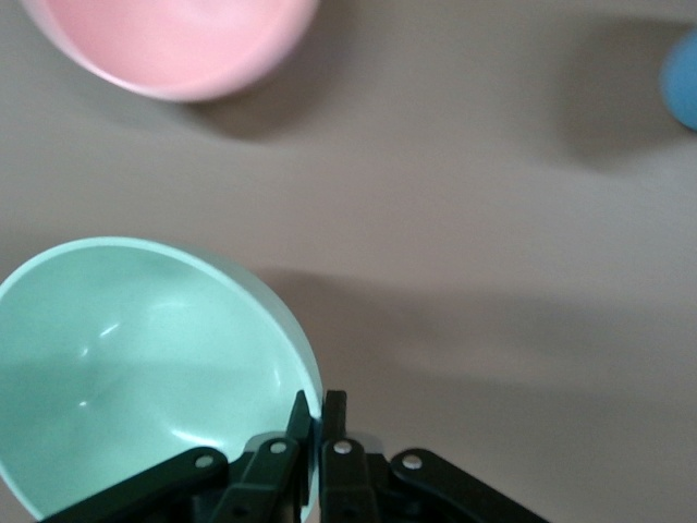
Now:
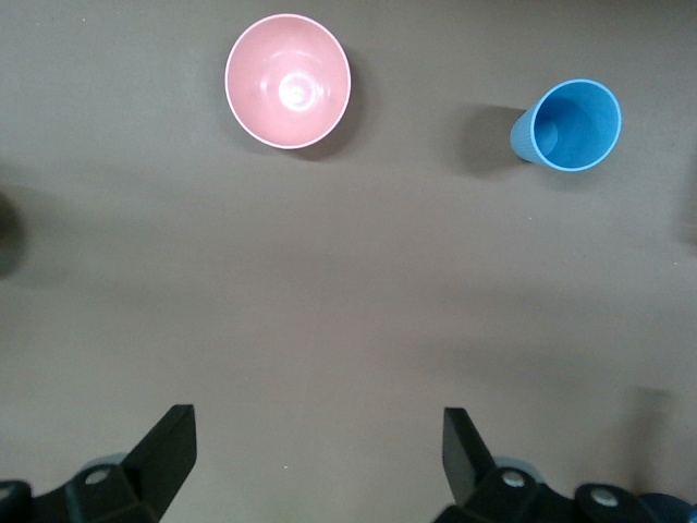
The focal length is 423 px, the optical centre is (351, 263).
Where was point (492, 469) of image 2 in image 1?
on the gripper
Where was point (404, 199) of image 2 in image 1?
[436, 219]
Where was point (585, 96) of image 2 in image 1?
out of view
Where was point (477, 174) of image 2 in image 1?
[590, 163]
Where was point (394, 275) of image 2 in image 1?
[418, 375]
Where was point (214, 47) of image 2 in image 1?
out of view
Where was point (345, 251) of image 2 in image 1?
[315, 328]
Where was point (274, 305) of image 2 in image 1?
hidden
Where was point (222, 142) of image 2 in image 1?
[52, 106]
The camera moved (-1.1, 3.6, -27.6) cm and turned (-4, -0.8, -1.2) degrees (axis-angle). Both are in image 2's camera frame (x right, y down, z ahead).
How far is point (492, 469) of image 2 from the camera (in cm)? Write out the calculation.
In image 1: it moves with the camera, so can't triangulate
Depth ≈ 11.2 cm
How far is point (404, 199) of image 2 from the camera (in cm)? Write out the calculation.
In image 1: (436, 219)
Lens distortion: small
With the camera's turn undone = (436, 219) rotated by (4, 0.8, 1.2) degrees = (444, 191)
Shift in x = 444 − 404 = 40 px
Pixels from centre = 444 − 351 = 93 px
Depth = (focal length × move right − pixels from centre × move ahead) / shift = (423 × (-1.1) − 93 × (-27.6)) / 40 = (-465.3 − (-2566.8)) / 40 = 2101.5 / 40 = 52.5 cm
